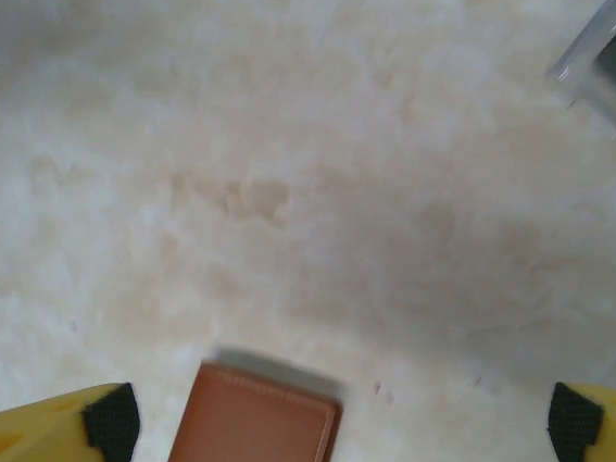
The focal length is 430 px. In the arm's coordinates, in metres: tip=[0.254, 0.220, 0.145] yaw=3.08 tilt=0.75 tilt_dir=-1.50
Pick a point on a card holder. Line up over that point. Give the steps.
Card holder: pixel (255, 434)
Spot straight below the gripper: (374, 384)
Offset right in the image ≈ -0.057 m
Offset up in the image ≈ -0.023 m
Image right, in the arm's axes = (cos(yaw), sin(yaw)) = (cos(3.08), sin(3.08)) = (-0.998, 0.062)
Image up, in the arm's axes = (-sin(yaw), cos(yaw)) = (-0.062, -0.998)
Move = offset right · image right + offset up · image up = -0.057 · (-0.998, 0.062) + (-0.023) · (-0.062, -0.998) = (0.058, 0.019) m
Goal = tip + move = (0.254, 0.220) + (0.058, 0.019) = (0.312, 0.239) m
Distance to move = √(0.058² + 0.019²) = 0.061 m
Lined up before the move (within 0.02 m)? 0.061 ≥ 0.02, so no
